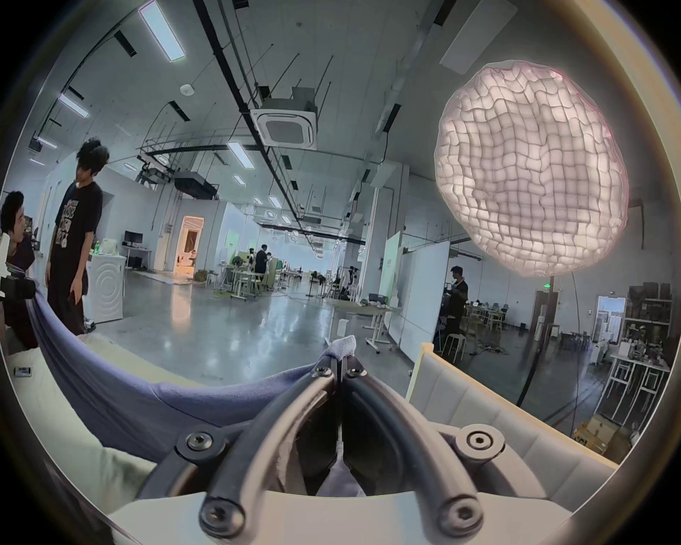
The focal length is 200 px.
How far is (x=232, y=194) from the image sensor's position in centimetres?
651.0

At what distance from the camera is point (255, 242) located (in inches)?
267.30

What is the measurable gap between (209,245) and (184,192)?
2270mm

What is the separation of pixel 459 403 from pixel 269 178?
7.77m

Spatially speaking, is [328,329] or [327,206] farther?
[327,206]

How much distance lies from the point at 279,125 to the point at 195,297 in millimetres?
4073

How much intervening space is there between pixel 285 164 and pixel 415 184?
4660 millimetres

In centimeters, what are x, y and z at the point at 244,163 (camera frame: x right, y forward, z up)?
(-235.6, 409.0, 267.2)

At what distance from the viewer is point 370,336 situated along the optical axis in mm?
3883

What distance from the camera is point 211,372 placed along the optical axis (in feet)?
5.03

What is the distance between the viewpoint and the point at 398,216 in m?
5.81

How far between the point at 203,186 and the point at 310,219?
13.367ft

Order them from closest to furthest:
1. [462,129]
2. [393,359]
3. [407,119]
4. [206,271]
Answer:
[462,129] → [393,359] → [407,119] → [206,271]

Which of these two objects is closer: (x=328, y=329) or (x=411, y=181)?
(x=328, y=329)

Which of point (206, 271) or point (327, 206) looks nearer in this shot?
point (206, 271)

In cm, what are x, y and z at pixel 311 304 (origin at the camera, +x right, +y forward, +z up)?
(-88.7, 596.9, -96.6)

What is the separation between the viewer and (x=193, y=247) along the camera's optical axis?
5.96 metres

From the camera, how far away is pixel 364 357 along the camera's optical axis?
9.059 feet

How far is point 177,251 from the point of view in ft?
18.98

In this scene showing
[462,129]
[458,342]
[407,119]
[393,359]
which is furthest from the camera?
[407,119]

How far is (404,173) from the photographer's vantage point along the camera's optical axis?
584.0 centimetres

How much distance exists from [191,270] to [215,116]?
510.5 cm

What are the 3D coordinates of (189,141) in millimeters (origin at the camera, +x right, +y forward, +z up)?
(-5058, 4486, 4389)
